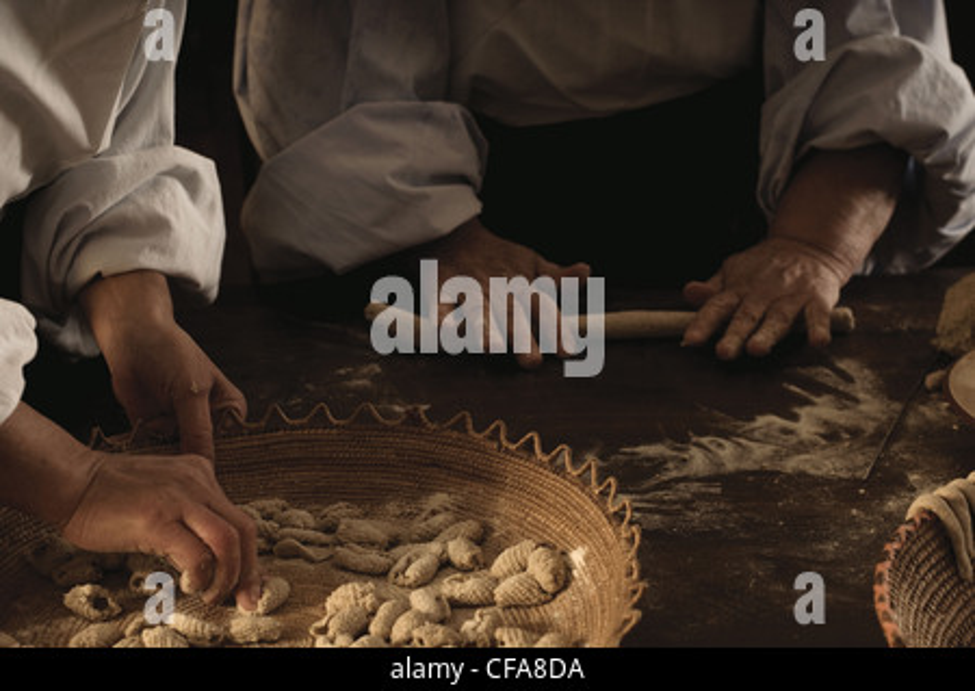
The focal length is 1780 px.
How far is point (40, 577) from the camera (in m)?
1.18
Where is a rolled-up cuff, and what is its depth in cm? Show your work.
Position in the image: (365, 189)
Opposite edges: (248, 241), (482, 137)
Apparent span = sqrt((482 - 248)^2 + (241 - 137)^2) = 256 px
Real span: about 22.1 cm
Distance = focal length * real span / apparent span = 1780 * 22.1 / 256 = 153.7 cm
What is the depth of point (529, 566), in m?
1.16
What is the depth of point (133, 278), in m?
1.31
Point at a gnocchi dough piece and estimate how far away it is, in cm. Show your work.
Position in the image: (521, 592)
Opposite edges: (495, 592), (551, 594)
Apparent span = sqrt((551 - 495)^2 + (594 - 592)^2) = 56 px
Real span: about 3.6 cm
Distance = focal length * real span / apparent span = 1780 * 3.6 / 56 = 114.4 cm
